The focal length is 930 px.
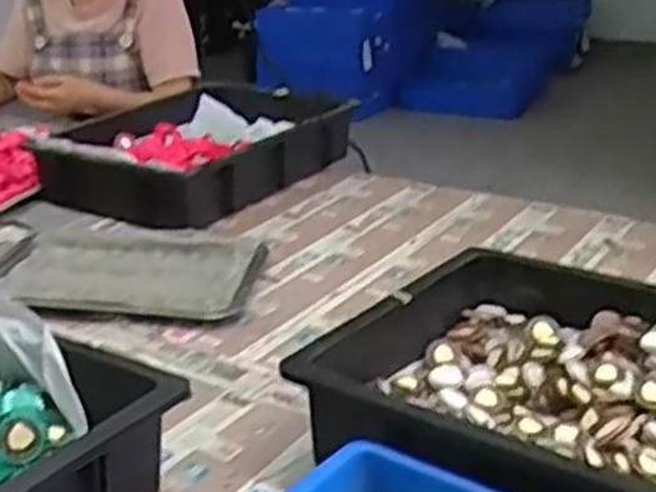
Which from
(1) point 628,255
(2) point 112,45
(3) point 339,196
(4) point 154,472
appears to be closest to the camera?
(4) point 154,472

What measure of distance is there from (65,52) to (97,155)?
71.5 centimetres

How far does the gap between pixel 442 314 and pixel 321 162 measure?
1.975ft

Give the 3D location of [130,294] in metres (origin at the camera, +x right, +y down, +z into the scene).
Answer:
(-0.217, 0.053, 1.006)

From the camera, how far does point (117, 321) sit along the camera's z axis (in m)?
0.93

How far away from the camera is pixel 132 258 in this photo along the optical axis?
1096mm

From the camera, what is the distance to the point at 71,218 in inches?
47.50

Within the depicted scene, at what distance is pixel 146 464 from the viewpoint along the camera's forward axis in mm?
644

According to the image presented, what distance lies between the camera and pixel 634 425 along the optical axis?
0.71m

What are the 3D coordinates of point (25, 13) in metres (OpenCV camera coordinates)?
(-0.598, -0.463, 1.793)

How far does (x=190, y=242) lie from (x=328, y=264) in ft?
0.55

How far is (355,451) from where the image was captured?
613mm

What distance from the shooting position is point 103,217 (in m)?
1.21

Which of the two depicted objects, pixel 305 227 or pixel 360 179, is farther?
pixel 360 179

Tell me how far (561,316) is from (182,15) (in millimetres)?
1131

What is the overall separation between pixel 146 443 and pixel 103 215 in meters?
0.63

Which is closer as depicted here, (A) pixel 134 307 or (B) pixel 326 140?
(A) pixel 134 307

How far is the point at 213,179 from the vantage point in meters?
1.16

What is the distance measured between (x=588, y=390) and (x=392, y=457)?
22.2cm

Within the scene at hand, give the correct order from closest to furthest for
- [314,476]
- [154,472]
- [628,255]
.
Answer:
[314,476] < [154,472] < [628,255]

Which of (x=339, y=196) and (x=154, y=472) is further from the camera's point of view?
(x=339, y=196)

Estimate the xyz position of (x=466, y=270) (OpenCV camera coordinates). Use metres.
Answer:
(0.125, 0.023, 0.860)

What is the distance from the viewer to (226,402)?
31.35 inches
